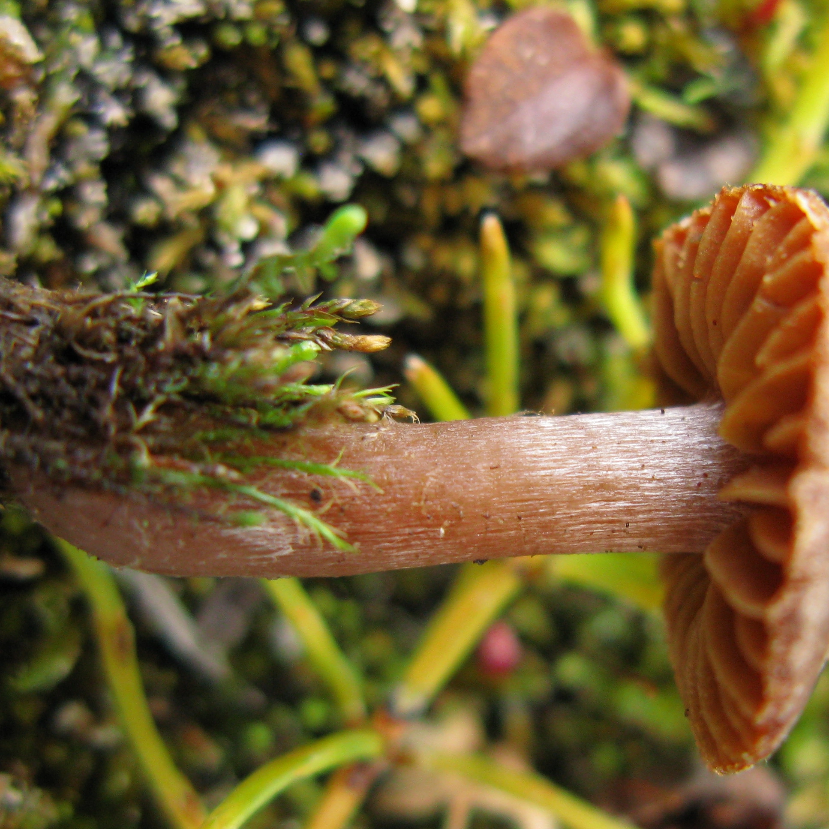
Q1. what is distance between the brown mushroom cap @ <800, 439> and the mushroom @ <606, 475>
In centimeters, please.
A1. 1.1 centimetres.

